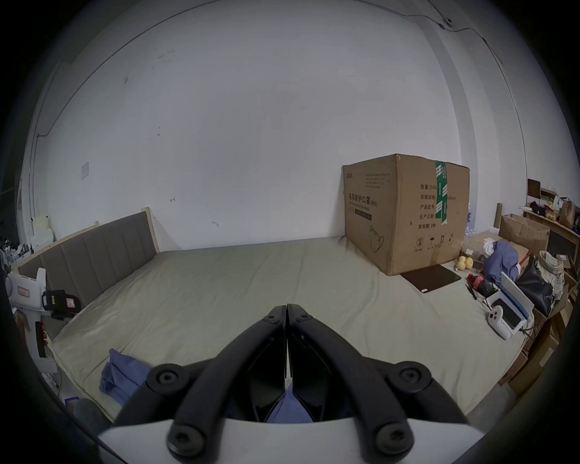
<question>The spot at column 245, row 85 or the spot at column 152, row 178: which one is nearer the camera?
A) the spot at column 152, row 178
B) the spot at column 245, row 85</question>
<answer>B</answer>
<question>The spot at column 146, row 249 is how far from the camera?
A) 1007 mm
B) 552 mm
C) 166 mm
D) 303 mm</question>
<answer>A</answer>
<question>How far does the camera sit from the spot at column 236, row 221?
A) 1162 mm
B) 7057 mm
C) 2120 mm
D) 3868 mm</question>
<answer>A</answer>
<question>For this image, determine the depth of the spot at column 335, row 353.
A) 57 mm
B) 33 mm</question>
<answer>A</answer>
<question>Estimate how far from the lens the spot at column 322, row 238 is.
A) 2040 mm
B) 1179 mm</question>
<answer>B</answer>
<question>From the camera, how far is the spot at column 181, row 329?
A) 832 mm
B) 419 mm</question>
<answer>B</answer>
